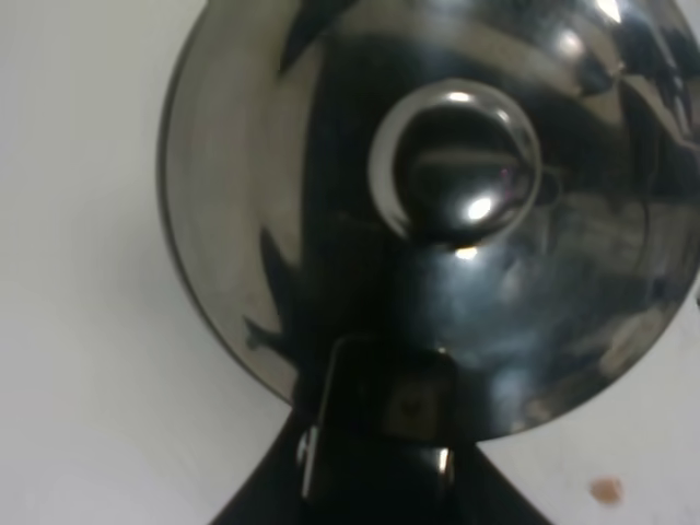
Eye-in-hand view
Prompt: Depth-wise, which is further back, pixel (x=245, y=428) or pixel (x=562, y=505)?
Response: pixel (x=245, y=428)

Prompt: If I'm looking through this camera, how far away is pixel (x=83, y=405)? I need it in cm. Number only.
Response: 31.4

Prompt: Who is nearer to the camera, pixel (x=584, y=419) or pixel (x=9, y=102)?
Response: pixel (x=584, y=419)

